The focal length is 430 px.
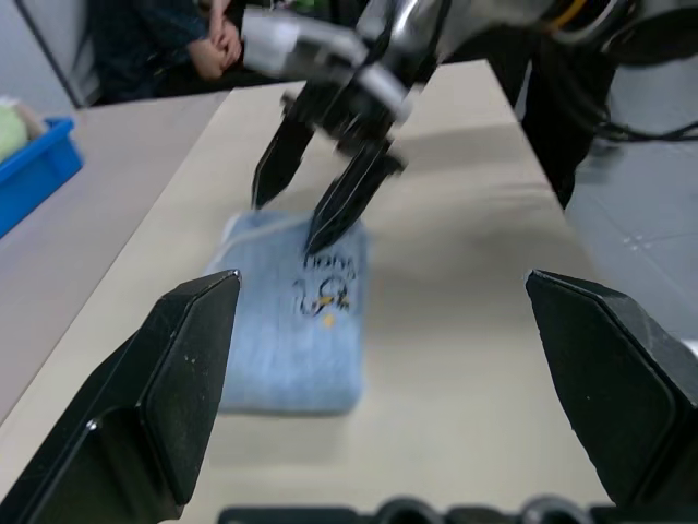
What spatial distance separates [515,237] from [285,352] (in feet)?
0.650

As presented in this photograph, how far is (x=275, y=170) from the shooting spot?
0.315 meters

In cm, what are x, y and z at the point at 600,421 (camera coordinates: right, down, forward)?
(4.4, 2.8, 7.5)

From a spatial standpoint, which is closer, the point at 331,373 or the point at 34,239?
the point at 331,373

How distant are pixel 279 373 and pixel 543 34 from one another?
0.279m

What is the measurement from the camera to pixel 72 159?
0.548m

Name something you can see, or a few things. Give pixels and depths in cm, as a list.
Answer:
- towel (287, 340): 25.2 cm
- person (206, 37): 97.8 cm

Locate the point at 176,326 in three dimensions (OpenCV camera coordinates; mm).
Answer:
(-28, 10, 70)

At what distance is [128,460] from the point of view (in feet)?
0.198

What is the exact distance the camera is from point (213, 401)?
8.4 centimetres

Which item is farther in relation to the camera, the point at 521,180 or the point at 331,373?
the point at 521,180

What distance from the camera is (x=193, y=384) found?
0.073 meters

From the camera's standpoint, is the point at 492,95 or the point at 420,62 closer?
the point at 420,62

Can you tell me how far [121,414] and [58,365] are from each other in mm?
307

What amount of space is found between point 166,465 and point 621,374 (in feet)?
0.241

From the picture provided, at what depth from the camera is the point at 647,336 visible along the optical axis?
68 millimetres

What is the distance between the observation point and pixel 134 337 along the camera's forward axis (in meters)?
0.069

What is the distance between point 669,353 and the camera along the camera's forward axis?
0.212 feet
